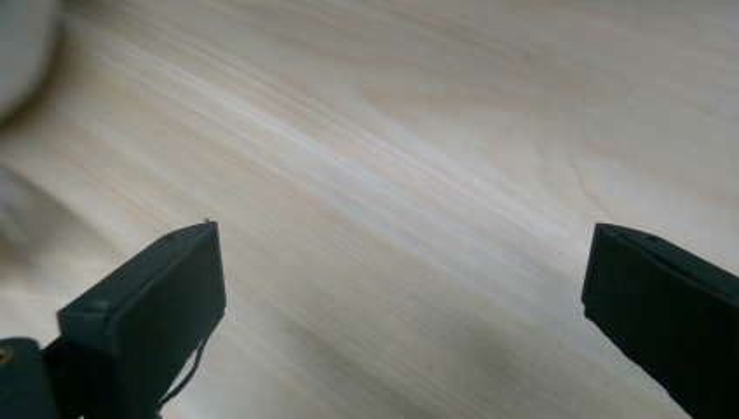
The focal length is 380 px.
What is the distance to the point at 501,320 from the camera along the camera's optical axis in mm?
124

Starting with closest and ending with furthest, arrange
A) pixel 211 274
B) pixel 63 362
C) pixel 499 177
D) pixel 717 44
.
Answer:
pixel 63 362 → pixel 211 274 → pixel 499 177 → pixel 717 44

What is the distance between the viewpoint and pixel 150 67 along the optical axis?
177 millimetres

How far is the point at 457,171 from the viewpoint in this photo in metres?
0.148

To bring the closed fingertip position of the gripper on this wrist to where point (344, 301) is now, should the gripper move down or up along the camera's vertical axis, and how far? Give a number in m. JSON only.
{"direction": "down", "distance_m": 0.025}

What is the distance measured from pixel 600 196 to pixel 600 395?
6.9 centimetres

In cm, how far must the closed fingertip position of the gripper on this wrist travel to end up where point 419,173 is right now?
4.3

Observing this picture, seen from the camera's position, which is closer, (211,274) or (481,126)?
(211,274)

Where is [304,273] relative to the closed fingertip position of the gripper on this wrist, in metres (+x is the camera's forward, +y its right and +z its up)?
(0.021, -0.032, -0.016)

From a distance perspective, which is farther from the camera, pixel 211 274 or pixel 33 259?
pixel 33 259

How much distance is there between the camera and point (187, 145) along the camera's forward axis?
0.517 ft

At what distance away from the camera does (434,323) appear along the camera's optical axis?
125mm

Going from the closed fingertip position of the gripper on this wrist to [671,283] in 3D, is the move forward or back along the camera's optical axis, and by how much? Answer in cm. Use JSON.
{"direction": "back", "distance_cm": 4.6}

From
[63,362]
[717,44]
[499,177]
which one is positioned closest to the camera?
[63,362]

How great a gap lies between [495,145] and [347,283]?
0.265ft

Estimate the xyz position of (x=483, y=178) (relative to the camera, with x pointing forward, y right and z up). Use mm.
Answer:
(147, 44, 12)

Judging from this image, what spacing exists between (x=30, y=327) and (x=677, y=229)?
0.229 m

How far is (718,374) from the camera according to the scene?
60 millimetres

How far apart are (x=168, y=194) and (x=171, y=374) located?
0.098 m

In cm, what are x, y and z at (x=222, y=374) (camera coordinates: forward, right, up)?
(12.1, -4.7, -5.3)

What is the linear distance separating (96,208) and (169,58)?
79mm

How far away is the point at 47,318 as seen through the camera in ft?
0.424

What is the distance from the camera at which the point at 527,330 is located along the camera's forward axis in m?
0.123

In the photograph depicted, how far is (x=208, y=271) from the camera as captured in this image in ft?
0.258

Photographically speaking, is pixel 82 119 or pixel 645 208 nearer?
pixel 645 208

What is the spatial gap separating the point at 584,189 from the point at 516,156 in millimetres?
28

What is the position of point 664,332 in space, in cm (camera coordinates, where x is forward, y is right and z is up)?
(6.8, 5.4, -2.2)
